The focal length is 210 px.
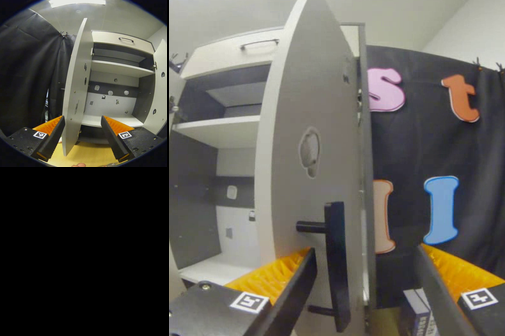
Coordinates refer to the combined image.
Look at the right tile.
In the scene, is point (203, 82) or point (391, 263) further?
point (391, 263)

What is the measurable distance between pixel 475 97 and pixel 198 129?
108.1 cm

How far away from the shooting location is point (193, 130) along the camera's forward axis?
1.487 ft

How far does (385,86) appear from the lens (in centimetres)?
76.1

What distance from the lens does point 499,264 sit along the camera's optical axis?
661 millimetres

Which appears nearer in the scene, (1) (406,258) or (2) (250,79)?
(2) (250,79)

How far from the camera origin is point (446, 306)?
65mm

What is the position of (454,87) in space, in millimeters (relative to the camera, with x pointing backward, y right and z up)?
(-741, 523, 417)

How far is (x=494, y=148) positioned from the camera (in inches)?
26.73

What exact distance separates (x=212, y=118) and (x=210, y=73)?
0.23 metres

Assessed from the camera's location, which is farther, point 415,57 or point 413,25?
point 413,25

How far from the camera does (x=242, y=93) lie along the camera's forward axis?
0.59 metres

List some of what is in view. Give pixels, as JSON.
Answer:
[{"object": "books", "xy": [418, 328]}]

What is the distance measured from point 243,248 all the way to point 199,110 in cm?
55.2

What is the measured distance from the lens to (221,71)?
42.3cm

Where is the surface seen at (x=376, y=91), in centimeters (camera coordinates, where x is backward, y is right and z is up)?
(-75.9, 15.6, 35.4)

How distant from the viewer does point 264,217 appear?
13.3 cm

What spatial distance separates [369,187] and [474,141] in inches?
25.60
